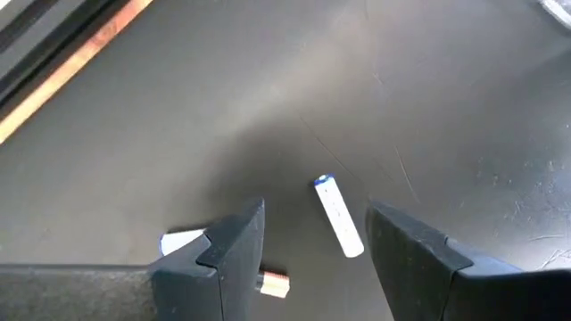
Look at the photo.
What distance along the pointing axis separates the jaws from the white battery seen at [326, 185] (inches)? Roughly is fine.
Roughly 2 in.
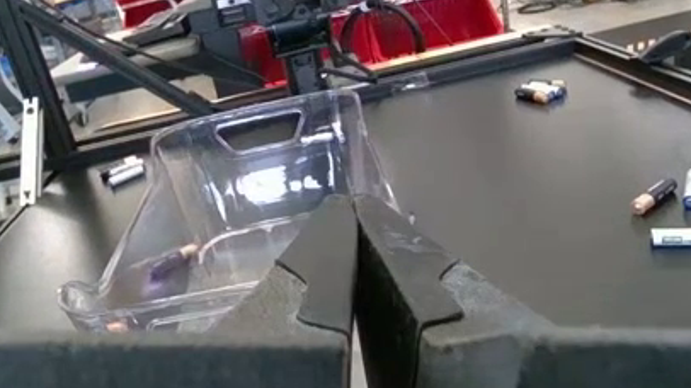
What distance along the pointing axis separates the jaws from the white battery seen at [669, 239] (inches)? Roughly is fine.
Roughly 8 in.
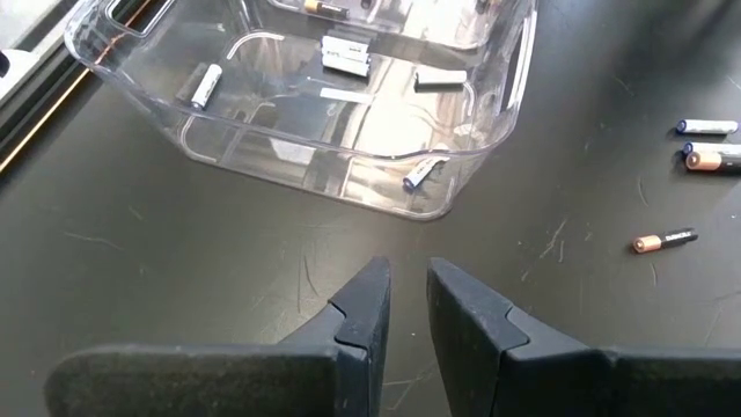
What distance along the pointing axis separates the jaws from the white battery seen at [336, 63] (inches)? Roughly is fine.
Roughly 10 in.
